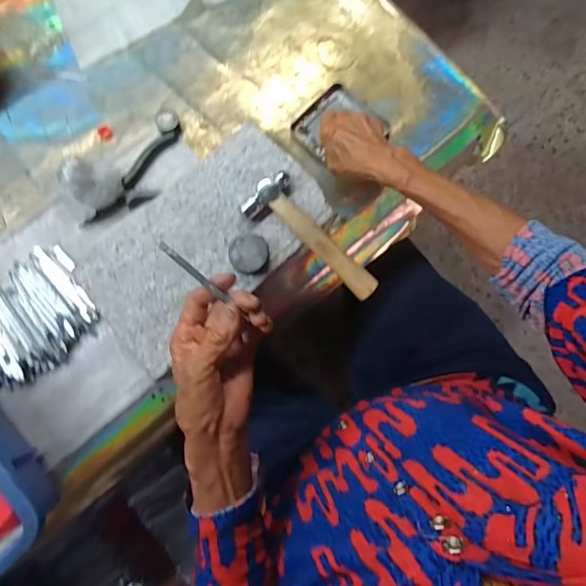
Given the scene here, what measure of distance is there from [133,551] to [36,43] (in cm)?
76.2

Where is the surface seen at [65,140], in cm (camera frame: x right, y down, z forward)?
(-29.7, -20.1, 50.4)

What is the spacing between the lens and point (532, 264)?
0.354 meters

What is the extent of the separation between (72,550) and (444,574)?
2.194ft

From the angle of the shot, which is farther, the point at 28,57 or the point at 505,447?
the point at 28,57

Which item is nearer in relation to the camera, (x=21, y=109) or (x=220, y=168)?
(x=220, y=168)

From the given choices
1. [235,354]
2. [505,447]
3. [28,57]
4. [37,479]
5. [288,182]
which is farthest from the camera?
[28,57]

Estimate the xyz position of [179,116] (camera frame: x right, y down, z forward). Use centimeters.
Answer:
(-14.8, -23.4, 50.5)

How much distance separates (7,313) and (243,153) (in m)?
0.315

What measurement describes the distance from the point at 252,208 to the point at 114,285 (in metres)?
0.155

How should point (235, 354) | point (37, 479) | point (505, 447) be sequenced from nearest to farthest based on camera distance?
point (505, 447)
point (235, 354)
point (37, 479)

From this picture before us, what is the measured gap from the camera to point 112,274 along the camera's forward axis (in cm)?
40.8

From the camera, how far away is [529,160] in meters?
1.093

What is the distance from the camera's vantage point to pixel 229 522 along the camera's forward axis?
0.348 m

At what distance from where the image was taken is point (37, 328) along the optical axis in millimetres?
458

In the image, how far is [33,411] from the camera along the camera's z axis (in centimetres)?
47.5

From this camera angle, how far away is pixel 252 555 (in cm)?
36.4

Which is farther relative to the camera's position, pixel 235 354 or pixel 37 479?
pixel 37 479

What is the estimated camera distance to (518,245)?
0.360 m

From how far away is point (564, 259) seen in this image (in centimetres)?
34.3

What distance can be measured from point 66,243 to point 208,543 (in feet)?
1.145

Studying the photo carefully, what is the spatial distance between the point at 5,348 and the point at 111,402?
5.09 inches

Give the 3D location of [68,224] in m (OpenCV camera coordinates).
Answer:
(-0.274, -0.087, 0.488)
